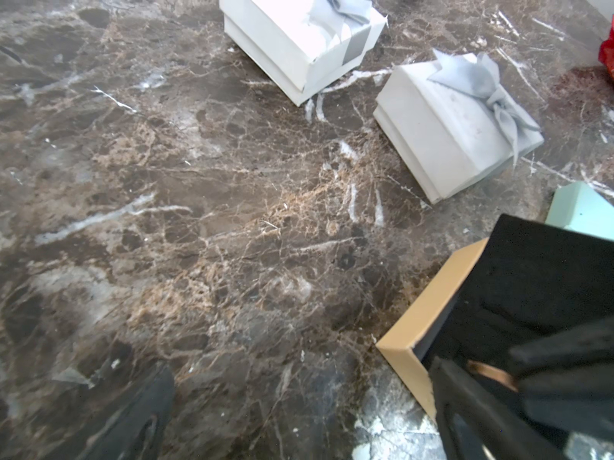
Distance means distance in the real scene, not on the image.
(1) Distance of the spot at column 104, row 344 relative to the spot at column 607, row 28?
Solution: 0.648m
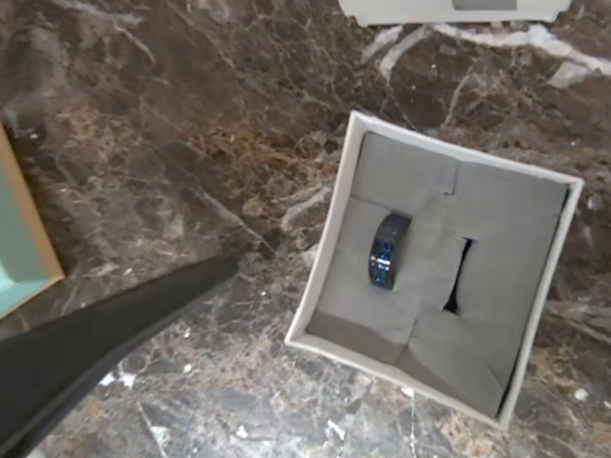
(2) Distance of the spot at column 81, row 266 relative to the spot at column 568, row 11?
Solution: 0.218m
